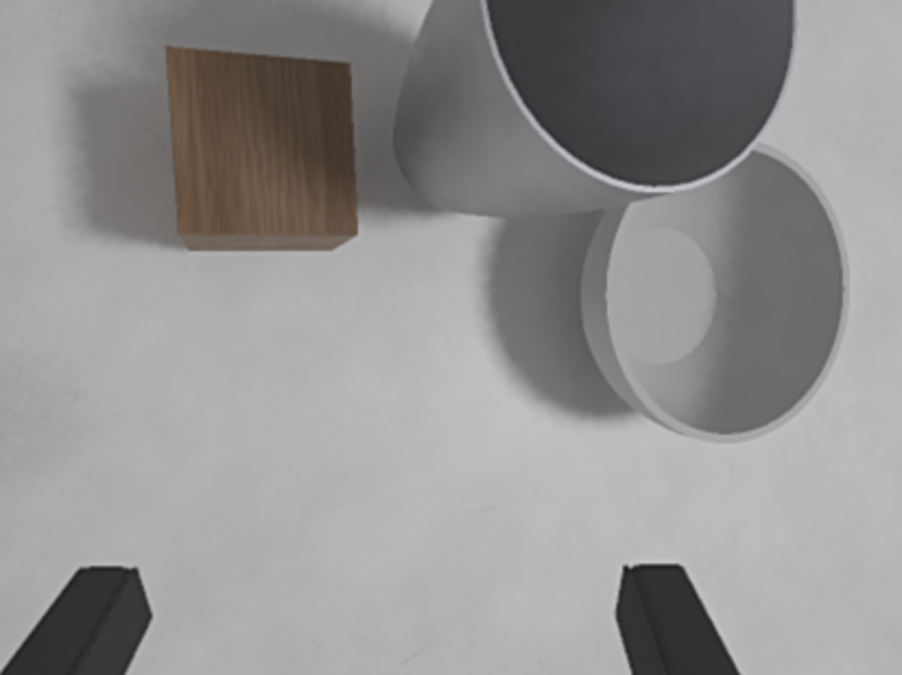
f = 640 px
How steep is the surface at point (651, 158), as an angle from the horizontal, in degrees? Approximately 86°
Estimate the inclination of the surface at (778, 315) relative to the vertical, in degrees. Approximately 29°
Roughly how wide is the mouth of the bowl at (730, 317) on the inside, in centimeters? Approximately 12.3 centimeters
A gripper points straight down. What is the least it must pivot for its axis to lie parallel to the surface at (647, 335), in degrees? Approximately 90°
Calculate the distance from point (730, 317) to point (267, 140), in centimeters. Approximately 24.7 centimeters
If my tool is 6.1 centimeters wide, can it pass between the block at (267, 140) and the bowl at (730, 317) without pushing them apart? Yes
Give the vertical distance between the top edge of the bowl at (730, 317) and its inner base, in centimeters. Approximately 5.1 centimeters
